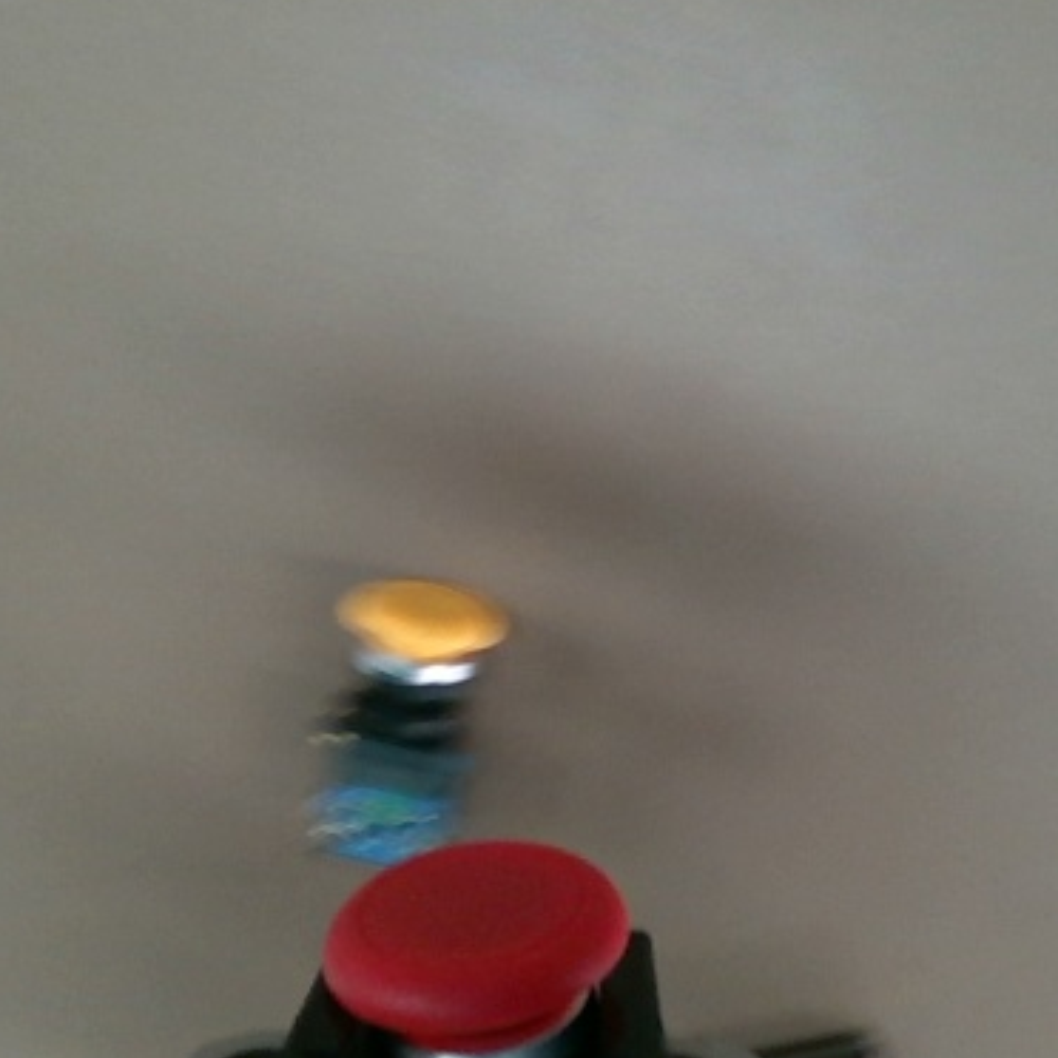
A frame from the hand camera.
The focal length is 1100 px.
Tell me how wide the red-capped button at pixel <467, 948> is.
38 mm
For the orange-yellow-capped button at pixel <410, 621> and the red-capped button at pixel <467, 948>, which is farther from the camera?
the orange-yellow-capped button
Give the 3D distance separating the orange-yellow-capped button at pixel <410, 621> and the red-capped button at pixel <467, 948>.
166 mm
